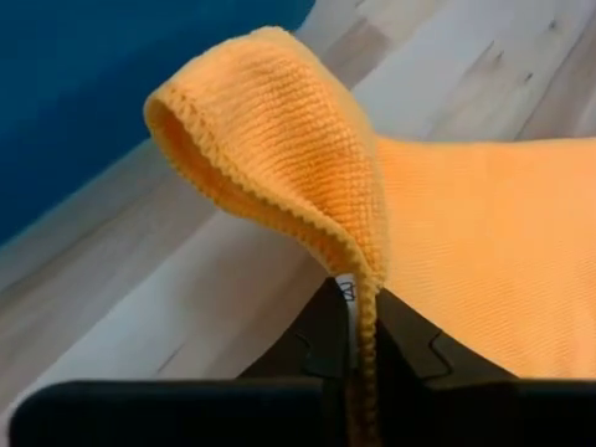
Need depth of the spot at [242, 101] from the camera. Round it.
9 cm
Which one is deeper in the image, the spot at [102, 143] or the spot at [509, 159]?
the spot at [509, 159]
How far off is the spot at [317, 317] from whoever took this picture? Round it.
8 cm
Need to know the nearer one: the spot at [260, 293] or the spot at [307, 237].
the spot at [307, 237]
